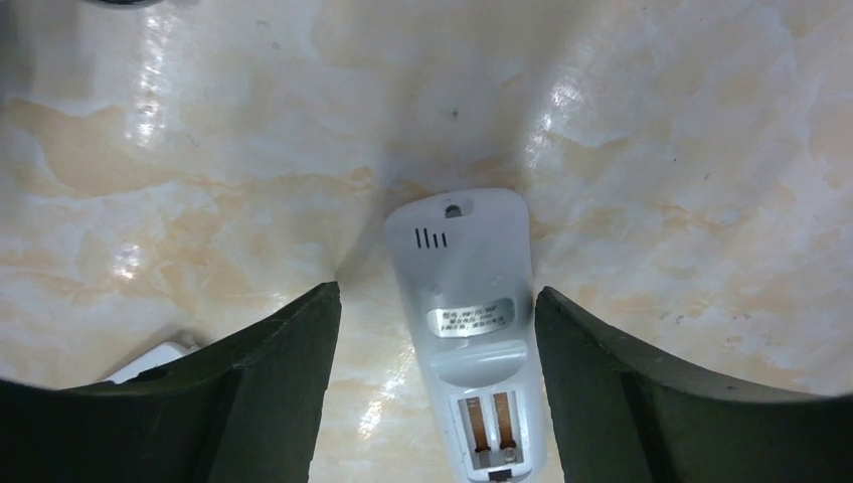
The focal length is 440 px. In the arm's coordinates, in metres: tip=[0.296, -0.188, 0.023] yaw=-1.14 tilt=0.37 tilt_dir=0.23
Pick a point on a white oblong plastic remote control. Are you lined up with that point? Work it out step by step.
White oblong plastic remote control: at (468, 302)
Where the gripper would land: (433, 298)
Offset right in the picture ≈ 0.010 m
Offset up in the picture ≈ 0.007 m
Picture right, in the arm's axes = (cos(yaw), sin(yaw)) = (cos(-1.14), sin(-1.14)) = (0.418, -0.909)
Picture up, in the arm's axes = (-sin(yaw), cos(yaw)) = (0.909, 0.418)
Move = offset right * picture right + offset up * picture up = 0.010 * (0.418, -0.909) + 0.007 * (0.909, 0.418) = (0.011, -0.006) m
Target = tip + move = (0.296, -0.188) + (0.011, -0.006) = (0.307, -0.194) m
Distance to move = sqrt(0.011^2 + (-0.006)^2) = 0.013 m
Lined up (within 0.02 m)? 0.013 < 0.02, so yes
